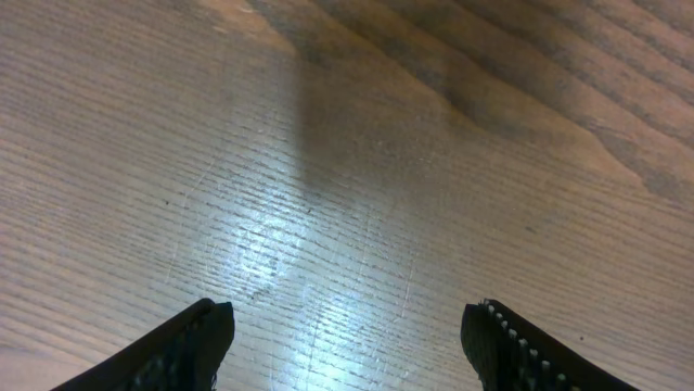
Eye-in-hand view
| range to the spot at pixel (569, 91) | 15cm |
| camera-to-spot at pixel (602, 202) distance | 16cm |
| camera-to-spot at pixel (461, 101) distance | 15cm |
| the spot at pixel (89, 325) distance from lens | 18cm |
